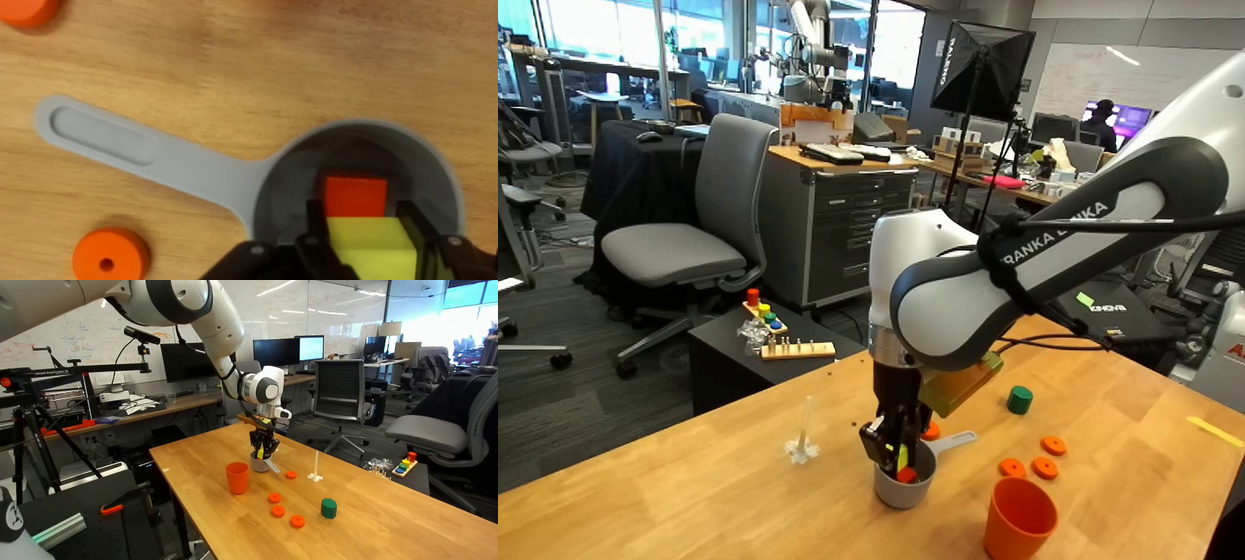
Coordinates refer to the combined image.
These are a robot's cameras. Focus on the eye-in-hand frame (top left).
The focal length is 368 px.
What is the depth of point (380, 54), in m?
0.192
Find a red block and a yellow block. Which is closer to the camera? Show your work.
Red block: at (355, 196), depth: about 17.0 cm
Yellow block: at (387, 273), depth: about 13.8 cm
Compare the depths: 13.8 < 17.0
Closer: yellow block
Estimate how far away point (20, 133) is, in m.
0.187
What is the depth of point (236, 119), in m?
0.193
